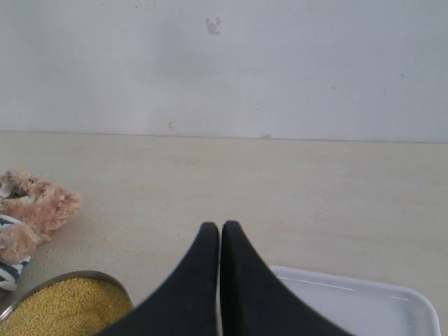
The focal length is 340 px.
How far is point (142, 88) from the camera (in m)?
0.754
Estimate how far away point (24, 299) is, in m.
0.375
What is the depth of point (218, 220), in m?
0.538
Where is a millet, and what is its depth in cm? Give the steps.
Position in the image: (67, 308)
Edges: (17, 307), (131, 307)
Apparent size = 131 − 17 = 114 px
Actual size ≈ 12.6 cm
Depth = focal length × actual size / apparent size = 340 × 12.6 / 114 = 37.6 cm
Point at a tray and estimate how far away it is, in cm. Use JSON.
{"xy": [379, 305], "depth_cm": 37.8}
